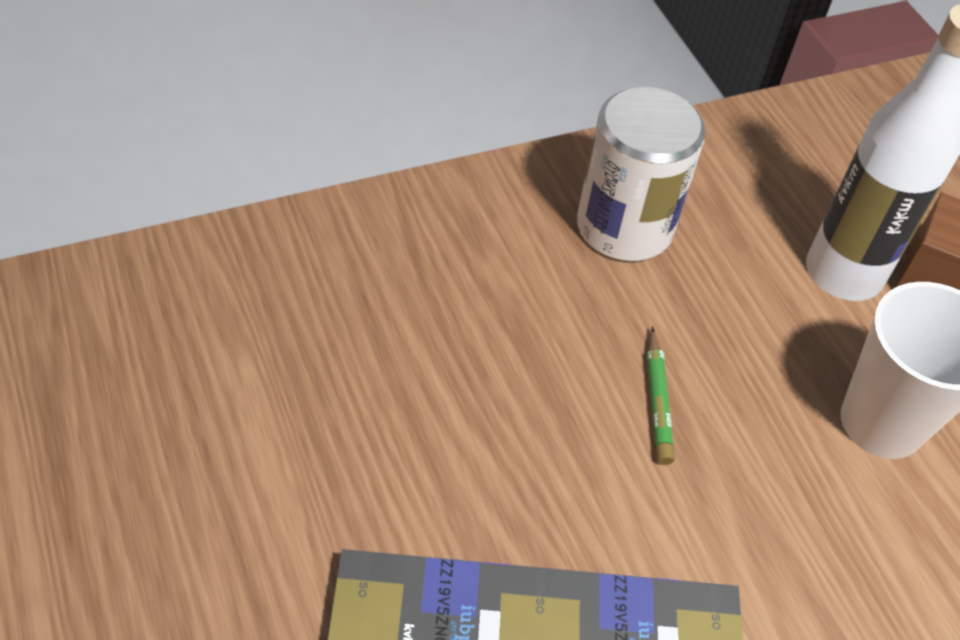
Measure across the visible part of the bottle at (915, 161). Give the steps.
Actual size ≈ 5.9 cm
Endpoints: (865, 133), (945, 178)
Size in pixels = sqrt((945 - 865)^2 + (178 - 133)^2) = 92 px
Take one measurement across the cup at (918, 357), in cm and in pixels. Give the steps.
Actual size ≈ 11.9 cm
Endpoints: (883, 457), (945, 286)
Size in pixels = sqrt((945 - 883)^2 + (457 - 286)^2) = 182 px
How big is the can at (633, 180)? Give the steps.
Actual size ≈ 12.5 cm
Endpoints: (610, 256), (663, 90)
Size in pixels = sqrt((663 - 610)^2 + (256 - 90)^2) = 174 px
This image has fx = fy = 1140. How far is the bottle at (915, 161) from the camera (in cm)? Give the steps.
Depth = focal length * actual size / size in pixels = 1140 * 5.9 / 92 = 73.1 cm
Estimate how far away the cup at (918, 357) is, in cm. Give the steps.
Depth = focal length * actual size / size in pixels = 1140 * 11.9 / 182 = 74.5 cm
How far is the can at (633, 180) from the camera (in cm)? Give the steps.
Depth = focal length * actual size / size in pixels = 1140 * 12.5 / 174 = 81.9 cm
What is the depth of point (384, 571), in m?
0.668
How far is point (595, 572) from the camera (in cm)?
67.8
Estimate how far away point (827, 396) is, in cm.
78.4
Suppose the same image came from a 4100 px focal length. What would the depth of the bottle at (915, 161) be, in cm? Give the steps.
Depth = focal length * actual size / size in pixels = 4100 * 5.9 / 92 = 262.9 cm
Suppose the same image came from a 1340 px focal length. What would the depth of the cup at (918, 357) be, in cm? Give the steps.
Depth = focal length * actual size / size in pixels = 1340 * 11.9 / 182 = 87.6 cm
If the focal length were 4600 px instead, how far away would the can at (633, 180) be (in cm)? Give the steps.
Depth = focal length * actual size / size in pixels = 4600 * 12.5 / 174 = 330.5 cm
